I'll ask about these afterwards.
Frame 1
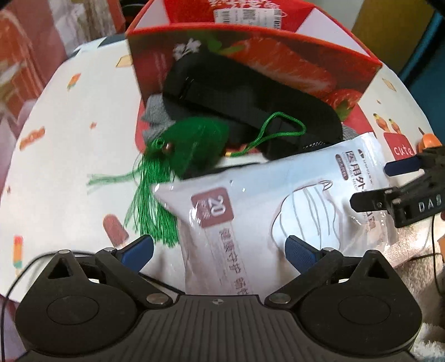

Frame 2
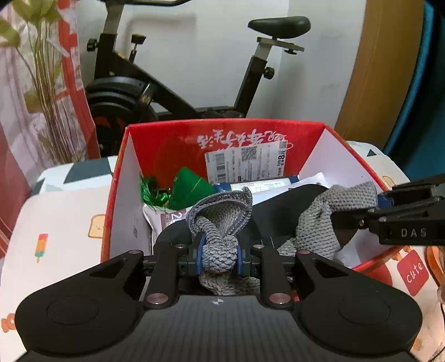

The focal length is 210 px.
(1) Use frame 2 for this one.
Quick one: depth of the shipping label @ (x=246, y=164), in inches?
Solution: 11.6 inches
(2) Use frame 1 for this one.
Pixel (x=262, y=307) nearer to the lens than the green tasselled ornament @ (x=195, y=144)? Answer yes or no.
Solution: yes
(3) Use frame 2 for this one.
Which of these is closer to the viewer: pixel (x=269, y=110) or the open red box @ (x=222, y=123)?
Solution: the open red box @ (x=222, y=123)
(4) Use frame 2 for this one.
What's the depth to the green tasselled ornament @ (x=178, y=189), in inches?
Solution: 9.4 inches
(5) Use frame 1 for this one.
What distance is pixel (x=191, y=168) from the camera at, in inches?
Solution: 7.2 inches
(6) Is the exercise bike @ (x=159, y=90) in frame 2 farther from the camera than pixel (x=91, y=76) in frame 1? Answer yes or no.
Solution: yes
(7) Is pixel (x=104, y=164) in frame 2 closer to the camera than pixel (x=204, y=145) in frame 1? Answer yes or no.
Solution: no
